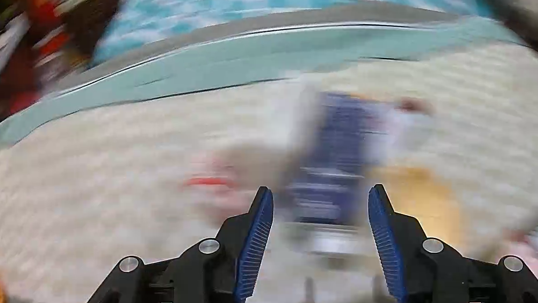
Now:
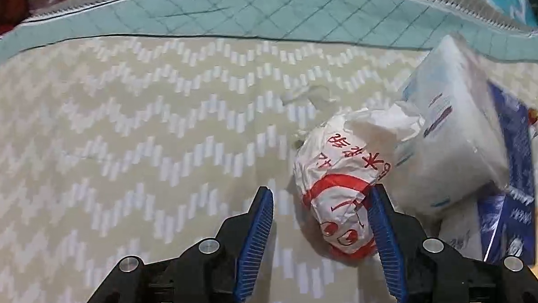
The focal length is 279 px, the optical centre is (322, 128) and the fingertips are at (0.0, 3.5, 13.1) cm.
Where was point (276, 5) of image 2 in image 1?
[230, 59]
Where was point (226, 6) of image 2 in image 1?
[189, 68]
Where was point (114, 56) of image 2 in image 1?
[116, 119]
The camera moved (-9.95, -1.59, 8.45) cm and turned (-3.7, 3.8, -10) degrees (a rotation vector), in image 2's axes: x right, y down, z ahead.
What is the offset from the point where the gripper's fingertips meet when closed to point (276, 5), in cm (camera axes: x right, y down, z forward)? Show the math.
Same point in image 1: (230, 59)
Lens distortion: too large to triangulate
Depth by eye ~ 25.5 cm
Right of the camera ~ -4.5 cm
Down from the camera ~ -12.2 cm
From the fingertips = (right, down, depth) - fingertips = (-4.5, -12.2, 25.5) - (0.0, 3.5, 13.1) = (-4.5, -15.7, 12.4) cm
Is that point where the fingertips would close? no
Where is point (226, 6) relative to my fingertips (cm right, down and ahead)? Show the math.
Same point in image 1: (189, 68)
Lens distortion: too large to triangulate
Depth by eye ~ 24.5 cm
Right of the camera ~ -9.5 cm
Down from the camera ~ -12.1 cm
From the fingertips = (right, down, depth) - fingertips = (-9.5, -12.1, 24.5) - (0.0, 3.5, 13.1) = (-9.5, -15.6, 11.4) cm
Is that point where the fingertips would close? no
